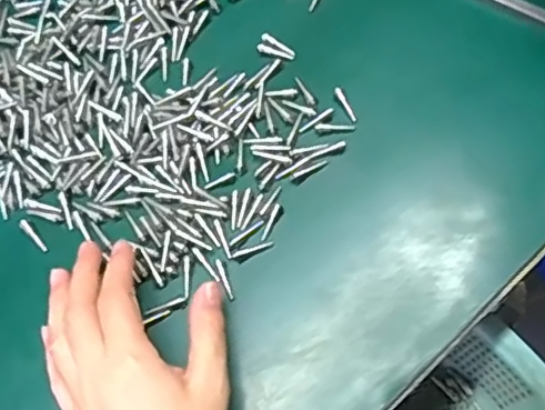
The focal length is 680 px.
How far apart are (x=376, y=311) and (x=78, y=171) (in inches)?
7.90

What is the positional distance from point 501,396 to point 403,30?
0.269 metres

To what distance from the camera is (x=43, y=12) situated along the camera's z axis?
0.466m

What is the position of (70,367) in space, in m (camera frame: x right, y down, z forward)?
(-0.104, 0.083, 0.351)

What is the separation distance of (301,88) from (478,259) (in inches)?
5.98

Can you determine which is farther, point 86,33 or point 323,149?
point 86,33

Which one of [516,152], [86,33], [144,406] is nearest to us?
[144,406]

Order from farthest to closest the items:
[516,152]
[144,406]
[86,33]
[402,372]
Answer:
1. [86,33]
2. [516,152]
3. [402,372]
4. [144,406]

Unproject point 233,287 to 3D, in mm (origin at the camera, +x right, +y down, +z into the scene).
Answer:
(-22, 48, 393)

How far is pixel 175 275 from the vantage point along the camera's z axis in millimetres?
397

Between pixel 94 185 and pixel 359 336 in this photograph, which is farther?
pixel 94 185

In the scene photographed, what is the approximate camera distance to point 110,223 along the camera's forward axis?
0.413 m

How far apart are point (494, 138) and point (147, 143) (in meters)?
0.213

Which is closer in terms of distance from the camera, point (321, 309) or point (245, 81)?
point (321, 309)

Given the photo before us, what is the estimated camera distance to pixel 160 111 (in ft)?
1.409

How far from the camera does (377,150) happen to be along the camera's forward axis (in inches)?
16.32

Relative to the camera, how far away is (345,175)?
411 mm

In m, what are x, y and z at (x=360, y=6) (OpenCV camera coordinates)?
(0.058, -0.131, 0.450)

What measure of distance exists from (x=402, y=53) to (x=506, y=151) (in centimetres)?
9.1

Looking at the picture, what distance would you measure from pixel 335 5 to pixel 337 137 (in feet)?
0.318

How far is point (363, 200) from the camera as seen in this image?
407 millimetres

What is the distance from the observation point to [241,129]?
0.425 m

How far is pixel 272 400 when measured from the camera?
371 mm
